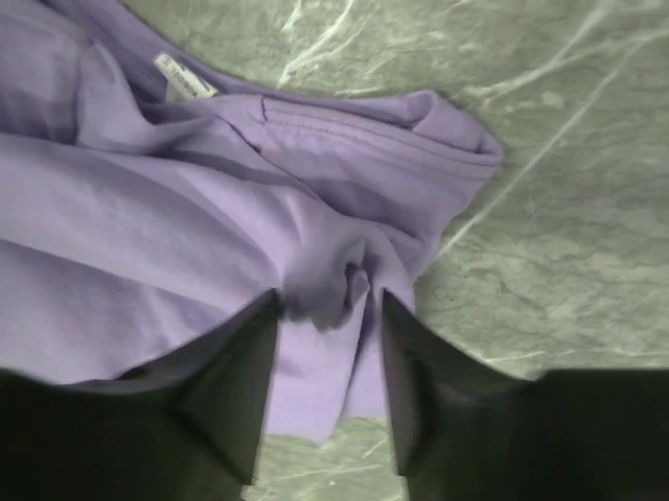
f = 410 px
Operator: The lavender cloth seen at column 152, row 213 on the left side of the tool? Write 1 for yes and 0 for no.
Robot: 1
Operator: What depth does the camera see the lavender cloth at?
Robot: 160mm.
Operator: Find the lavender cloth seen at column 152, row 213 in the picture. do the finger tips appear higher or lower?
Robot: Lower.
